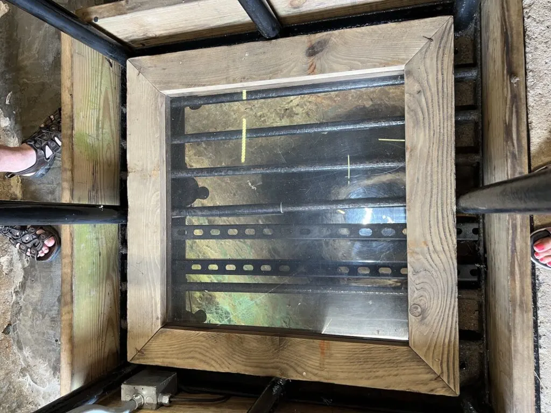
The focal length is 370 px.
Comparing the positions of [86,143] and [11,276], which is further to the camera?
[11,276]

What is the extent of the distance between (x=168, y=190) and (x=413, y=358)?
32.8 inches

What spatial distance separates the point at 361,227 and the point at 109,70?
98 centimetres

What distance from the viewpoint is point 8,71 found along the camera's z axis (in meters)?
1.60

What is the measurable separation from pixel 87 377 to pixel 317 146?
103 centimetres

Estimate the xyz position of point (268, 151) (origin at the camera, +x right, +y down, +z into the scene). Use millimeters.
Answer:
(-21, -170, 1130)

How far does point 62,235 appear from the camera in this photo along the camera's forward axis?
3.90 feet

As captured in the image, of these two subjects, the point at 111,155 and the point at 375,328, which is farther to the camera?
the point at 111,155

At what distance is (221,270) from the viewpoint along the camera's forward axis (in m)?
1.16

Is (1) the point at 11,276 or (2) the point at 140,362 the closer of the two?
(2) the point at 140,362

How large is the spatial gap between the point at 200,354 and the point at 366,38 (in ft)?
3.18

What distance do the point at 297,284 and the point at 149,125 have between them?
0.66 metres

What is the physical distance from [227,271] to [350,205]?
0.44 m

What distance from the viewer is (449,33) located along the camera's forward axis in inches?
35.0

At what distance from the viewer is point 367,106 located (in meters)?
1.03

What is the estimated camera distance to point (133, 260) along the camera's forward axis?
113 centimetres

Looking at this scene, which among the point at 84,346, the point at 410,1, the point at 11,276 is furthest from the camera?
the point at 11,276

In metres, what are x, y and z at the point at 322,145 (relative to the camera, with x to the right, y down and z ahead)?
(0.13, -0.18, 1.06)

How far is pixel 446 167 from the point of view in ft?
2.92

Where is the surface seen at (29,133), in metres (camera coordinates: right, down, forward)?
(-1.06, -0.31, 1.58)

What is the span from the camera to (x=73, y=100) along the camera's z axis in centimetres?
119

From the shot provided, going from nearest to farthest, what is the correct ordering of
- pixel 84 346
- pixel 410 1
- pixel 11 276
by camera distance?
pixel 410 1 → pixel 84 346 → pixel 11 276

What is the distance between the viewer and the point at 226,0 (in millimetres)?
953
